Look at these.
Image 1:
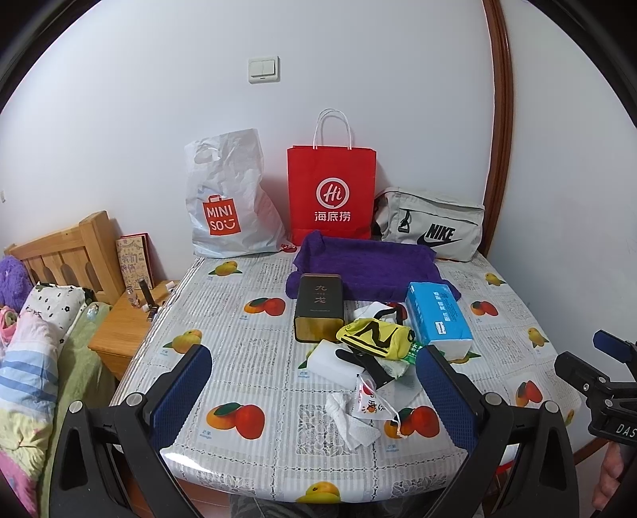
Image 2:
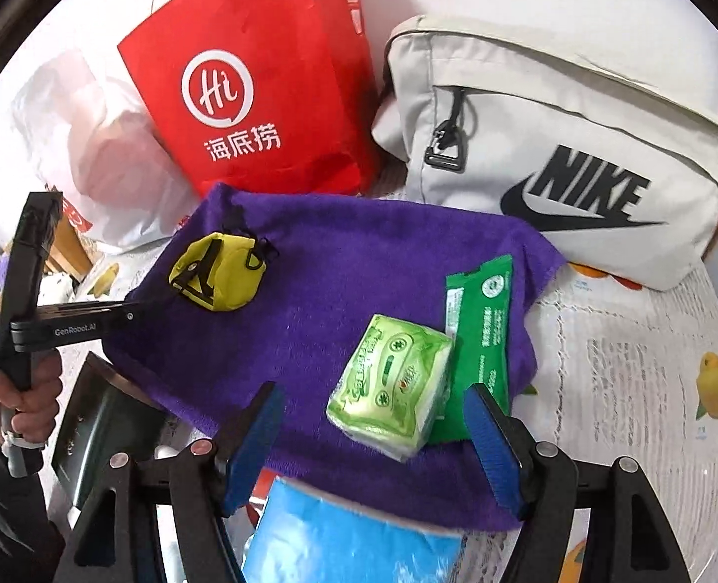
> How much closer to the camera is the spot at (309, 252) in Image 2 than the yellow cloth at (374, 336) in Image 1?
7.4 cm
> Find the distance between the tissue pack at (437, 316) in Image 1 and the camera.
37.7 cm
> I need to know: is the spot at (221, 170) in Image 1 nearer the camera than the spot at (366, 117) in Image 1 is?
Yes
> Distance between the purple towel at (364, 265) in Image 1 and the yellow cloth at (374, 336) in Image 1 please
29.3 cm
